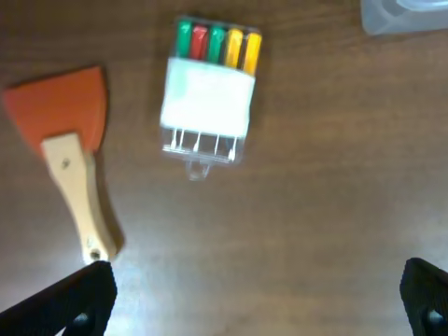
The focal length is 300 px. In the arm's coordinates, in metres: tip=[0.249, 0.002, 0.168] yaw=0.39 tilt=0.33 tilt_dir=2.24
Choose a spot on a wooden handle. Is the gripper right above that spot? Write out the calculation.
Wooden handle: pixel (63, 149)
Spot straight below the gripper: (278, 178)
Error right in the image ≈ -0.189 m
Error up in the image ≈ 0.024 m
Image right, in the arm's axes = (cos(yaw), sin(yaw)) = (cos(0.39), sin(0.39)) = (0.925, 0.380)
Image up, in the arm's axes = (-sin(yaw), cos(yaw)) = (-0.380, 0.925)
Move = error right · image right + error up · image up = -0.189 · (0.925, 0.380) + 0.024 · (-0.380, 0.925) = (-0.184, -0.050) m
Goal = tip + move = (0.249, 0.002) + (-0.184, -0.050) = (0.065, -0.048) m
Distance to move = √((-0.184)² + (-0.050)²) = 0.191 m
Lined up (within 0.02 m)? 0.191 ≥ 0.02, so no
